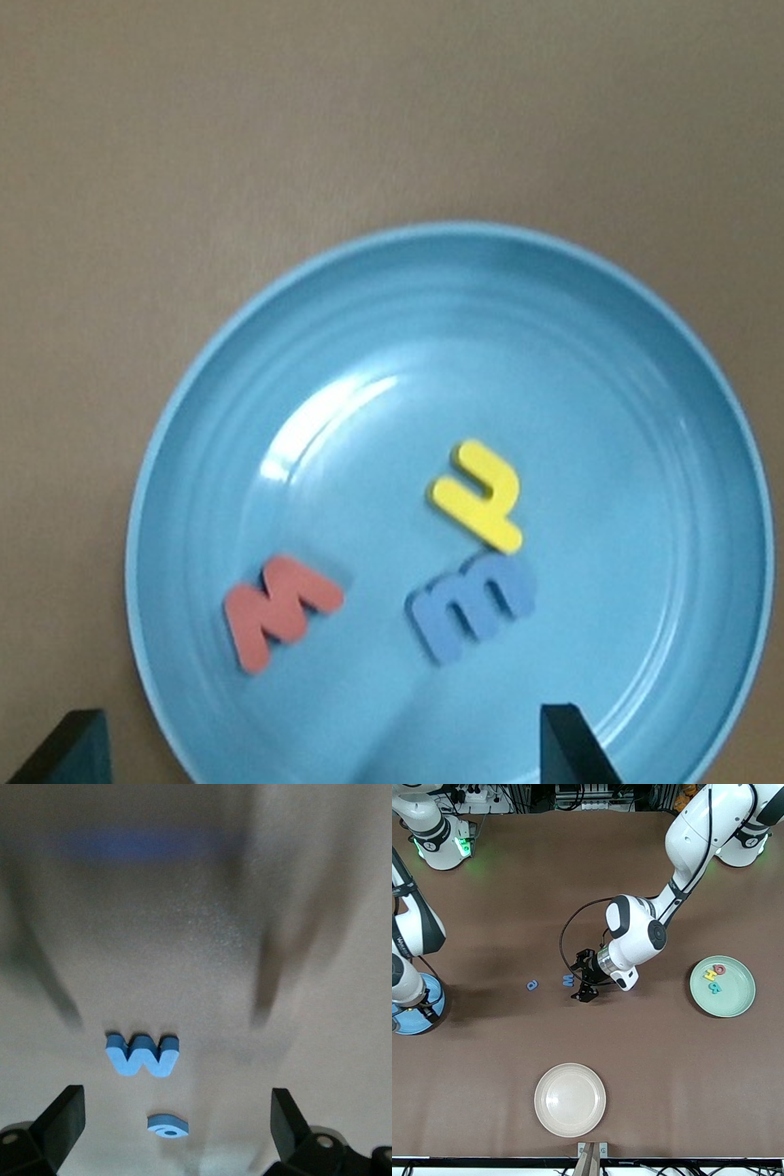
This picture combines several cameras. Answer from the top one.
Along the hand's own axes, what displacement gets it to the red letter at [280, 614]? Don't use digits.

left by two centimetres; up by one centimetre; forward by five centimetres

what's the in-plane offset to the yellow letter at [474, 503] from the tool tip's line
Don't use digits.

right by four centimetres; up by four centimetres

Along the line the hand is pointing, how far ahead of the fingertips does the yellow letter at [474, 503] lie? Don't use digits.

seven centimetres

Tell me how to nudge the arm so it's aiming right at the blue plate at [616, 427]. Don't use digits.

right by nine centimetres; up by six centimetres

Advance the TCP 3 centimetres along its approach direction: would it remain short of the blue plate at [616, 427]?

yes

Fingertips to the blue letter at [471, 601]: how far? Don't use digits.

eight centimetres

